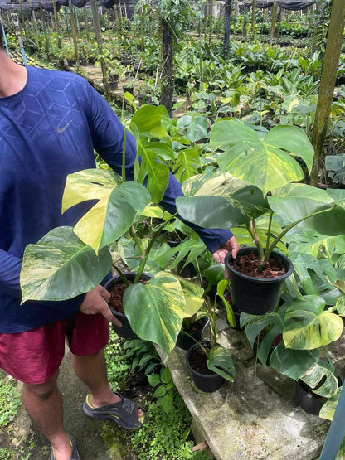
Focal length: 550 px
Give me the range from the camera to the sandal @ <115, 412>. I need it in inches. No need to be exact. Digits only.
88
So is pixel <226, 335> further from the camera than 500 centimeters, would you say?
No
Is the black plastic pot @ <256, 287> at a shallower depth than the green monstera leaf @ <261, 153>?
No
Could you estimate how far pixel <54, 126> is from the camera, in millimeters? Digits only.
1636
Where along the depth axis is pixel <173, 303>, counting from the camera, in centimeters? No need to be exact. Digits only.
156
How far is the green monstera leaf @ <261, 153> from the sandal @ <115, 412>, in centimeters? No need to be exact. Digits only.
135
